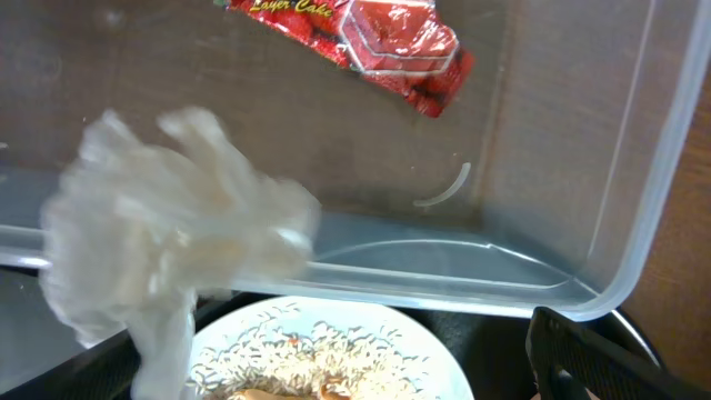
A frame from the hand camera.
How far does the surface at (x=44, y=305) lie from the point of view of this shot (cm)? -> 19.5 centimeters
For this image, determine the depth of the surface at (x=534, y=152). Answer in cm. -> 20.8 centimeters
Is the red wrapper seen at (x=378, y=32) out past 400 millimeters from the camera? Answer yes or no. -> No
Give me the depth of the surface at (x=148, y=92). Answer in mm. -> 186 millimeters
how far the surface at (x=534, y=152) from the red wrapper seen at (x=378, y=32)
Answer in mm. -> 113 millimeters
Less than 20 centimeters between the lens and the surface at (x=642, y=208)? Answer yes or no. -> Yes
